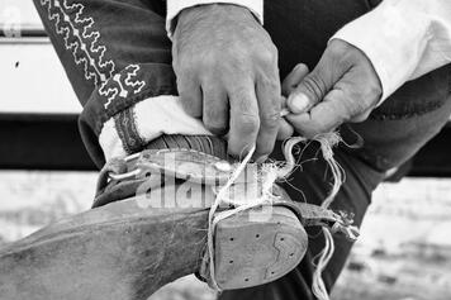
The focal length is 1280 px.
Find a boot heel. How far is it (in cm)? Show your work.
Location: (257, 247)
Edges: (215, 268), (300, 224)
Apparent span = sqrt((300 - 215)^2 + (268 - 224)^2) = 96 px
True span: about 7.3 cm
Depth = focal length * true span / apparent span = 1280 * 7.3 / 96 = 97.3 cm
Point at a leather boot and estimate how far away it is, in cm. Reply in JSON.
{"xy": [145, 238], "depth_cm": 94.0}
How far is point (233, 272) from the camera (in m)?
0.985
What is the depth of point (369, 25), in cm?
106.8
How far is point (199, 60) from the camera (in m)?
0.988
